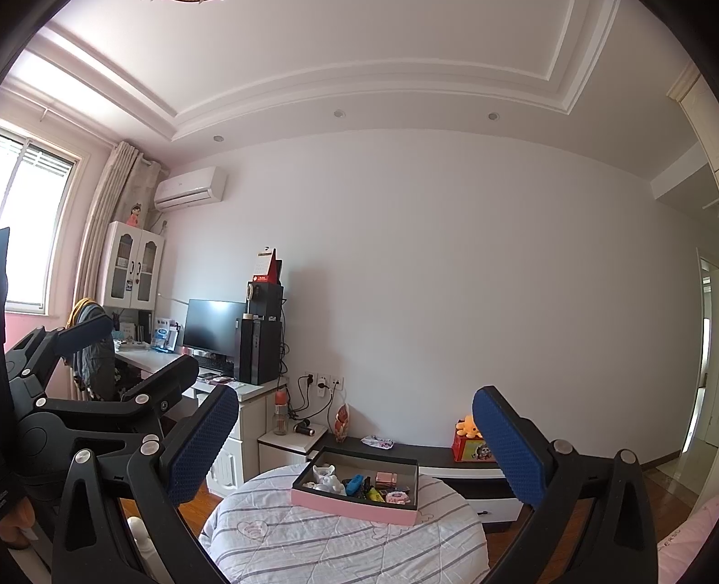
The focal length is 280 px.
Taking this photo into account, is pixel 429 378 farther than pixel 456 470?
Yes

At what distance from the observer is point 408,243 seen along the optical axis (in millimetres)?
1724

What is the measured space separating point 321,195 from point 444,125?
1.059 m

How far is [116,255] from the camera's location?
1.634 m

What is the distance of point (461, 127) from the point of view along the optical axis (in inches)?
67.74

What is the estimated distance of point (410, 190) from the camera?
5.830 feet

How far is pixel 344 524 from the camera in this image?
435 mm

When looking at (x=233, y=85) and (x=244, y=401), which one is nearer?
(x=244, y=401)

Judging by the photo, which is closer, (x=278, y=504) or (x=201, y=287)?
(x=278, y=504)

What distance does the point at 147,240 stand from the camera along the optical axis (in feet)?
6.425

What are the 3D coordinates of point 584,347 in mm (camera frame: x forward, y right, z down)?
(1398, 1503, 344)

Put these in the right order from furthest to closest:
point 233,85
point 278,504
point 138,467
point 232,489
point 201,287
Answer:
point 201,287, point 233,85, point 232,489, point 278,504, point 138,467

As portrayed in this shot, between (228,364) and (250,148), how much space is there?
1811 millimetres

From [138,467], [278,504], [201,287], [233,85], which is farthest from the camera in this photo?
[201,287]

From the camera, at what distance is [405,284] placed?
5.543 feet

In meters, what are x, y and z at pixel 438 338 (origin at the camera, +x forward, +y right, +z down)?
(1.604, 0.467, 0.271)

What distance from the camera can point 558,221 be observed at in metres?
1.553

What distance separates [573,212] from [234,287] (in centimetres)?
255.1

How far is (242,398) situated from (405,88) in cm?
201.8

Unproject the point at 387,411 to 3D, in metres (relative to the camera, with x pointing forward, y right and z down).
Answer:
(1.593, 0.174, 0.721)

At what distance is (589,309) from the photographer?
4.681 ft

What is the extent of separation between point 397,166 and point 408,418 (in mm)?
1659

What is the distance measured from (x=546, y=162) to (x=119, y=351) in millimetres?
3538
